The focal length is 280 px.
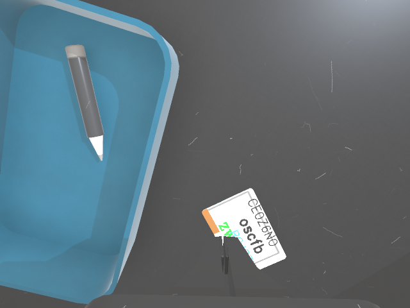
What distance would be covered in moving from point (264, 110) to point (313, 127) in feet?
0.15

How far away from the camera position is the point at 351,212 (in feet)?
0.89

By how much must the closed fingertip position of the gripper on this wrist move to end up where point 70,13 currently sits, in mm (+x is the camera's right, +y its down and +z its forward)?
(-114, -152, 91)

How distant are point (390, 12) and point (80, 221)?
1.066 ft

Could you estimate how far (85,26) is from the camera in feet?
0.73

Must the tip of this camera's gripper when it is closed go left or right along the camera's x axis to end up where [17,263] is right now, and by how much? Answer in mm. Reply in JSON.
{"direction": "left", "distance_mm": 168}

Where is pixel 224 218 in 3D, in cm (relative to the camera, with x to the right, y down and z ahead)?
(1.9, 6.3, 27.2)

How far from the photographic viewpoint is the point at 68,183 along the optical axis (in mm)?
259

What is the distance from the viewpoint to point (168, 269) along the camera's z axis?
0.29 metres

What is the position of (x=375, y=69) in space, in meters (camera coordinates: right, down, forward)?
(0.144, -0.071, 0.237)

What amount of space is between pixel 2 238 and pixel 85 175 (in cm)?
9.8

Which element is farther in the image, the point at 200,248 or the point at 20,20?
the point at 200,248

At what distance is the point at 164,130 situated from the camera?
25.0 cm

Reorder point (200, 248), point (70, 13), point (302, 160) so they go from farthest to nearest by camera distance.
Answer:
point (200, 248), point (302, 160), point (70, 13)

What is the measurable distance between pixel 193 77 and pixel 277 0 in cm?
8.9

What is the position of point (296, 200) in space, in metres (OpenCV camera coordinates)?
(0.088, 0.045, 0.269)

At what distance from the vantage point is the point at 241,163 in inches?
10.18

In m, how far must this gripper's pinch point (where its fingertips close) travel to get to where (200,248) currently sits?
0.16

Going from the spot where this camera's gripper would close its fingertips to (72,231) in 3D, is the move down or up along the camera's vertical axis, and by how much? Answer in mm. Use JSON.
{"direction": "down", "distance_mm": 32}

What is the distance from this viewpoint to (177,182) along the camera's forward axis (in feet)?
0.86

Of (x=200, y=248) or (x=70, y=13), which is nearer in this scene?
(x=70, y=13)

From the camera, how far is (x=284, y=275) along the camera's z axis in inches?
11.47

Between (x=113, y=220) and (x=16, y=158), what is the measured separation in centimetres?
10.3

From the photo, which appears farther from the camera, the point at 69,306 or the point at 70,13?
the point at 69,306

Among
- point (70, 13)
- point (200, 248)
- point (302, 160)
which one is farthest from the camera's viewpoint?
point (200, 248)

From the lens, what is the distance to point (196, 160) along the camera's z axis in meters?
0.26

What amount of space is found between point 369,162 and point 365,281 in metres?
0.13
